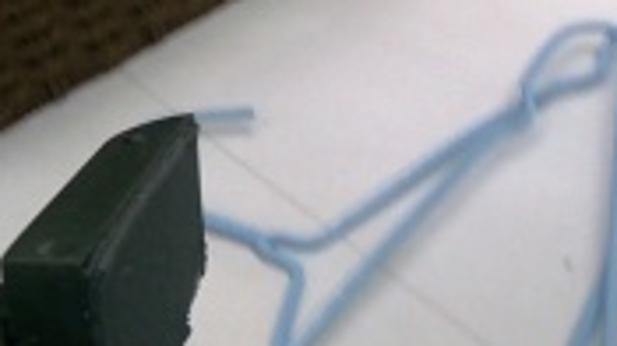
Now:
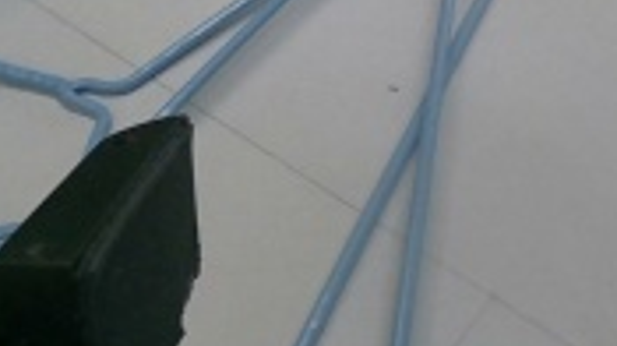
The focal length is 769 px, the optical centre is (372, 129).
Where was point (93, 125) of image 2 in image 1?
[287, 280]
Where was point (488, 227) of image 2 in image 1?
out of view
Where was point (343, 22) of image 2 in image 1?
[516, 192]
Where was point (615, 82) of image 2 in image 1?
out of view
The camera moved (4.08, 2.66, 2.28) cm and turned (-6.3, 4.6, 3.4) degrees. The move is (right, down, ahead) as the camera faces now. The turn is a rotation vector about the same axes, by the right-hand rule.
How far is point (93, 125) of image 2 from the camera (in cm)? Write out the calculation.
Same point in image 1: (287, 280)
Lens distortion: small
Without the rotation = (287, 280) rotated by (6.3, -4.6, -3.4) degrees = (232, 201)
Disparity in x = 232 - 93 = 139 px
Pixels from centre = 232 - 372 = -140 px
Depth = (focal length × move right - pixels from centre × move ahead) / disparity = (769 × 4.08 - (-140) × 2.28) / 139 = (3137.52 - (-319.2)) / 139 = 3456.72 / 139 = 24.9 cm
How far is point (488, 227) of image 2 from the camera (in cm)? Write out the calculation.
Same point in image 1: out of view, so can't triangulate
Estimated depth ≈ 21.1 cm
